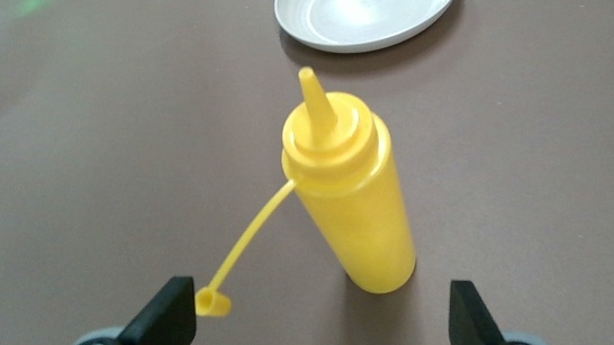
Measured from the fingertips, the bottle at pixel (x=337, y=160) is 4.9 centimeters away.
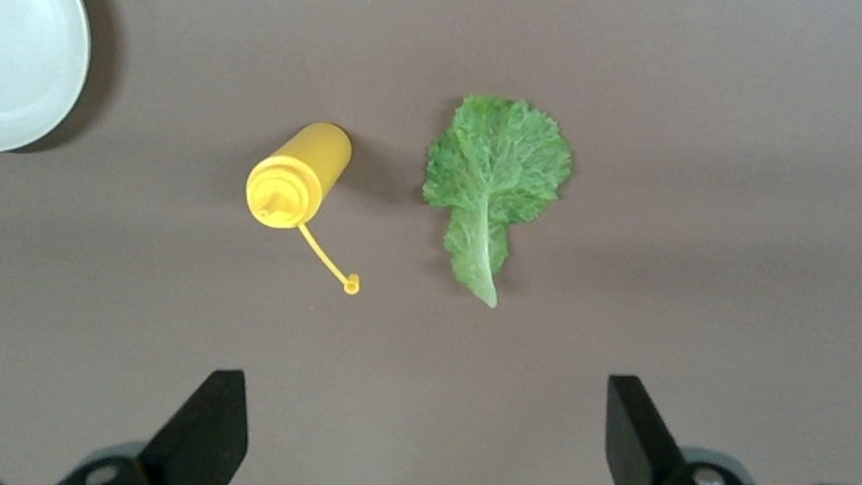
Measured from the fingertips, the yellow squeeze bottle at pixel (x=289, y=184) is 24.1 centimeters away.
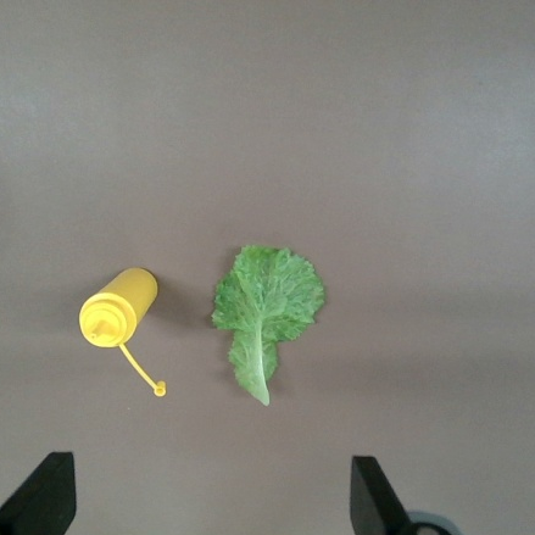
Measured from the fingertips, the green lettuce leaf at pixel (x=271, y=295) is 35.7 centimeters away.
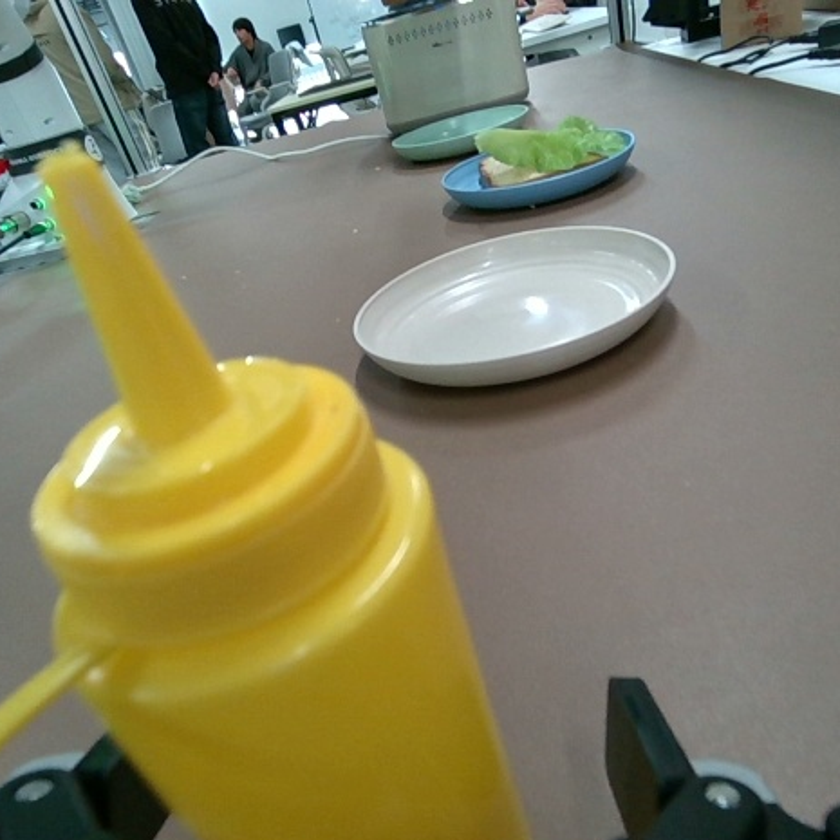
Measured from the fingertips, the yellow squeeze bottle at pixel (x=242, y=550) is 11.0 centimeters away.
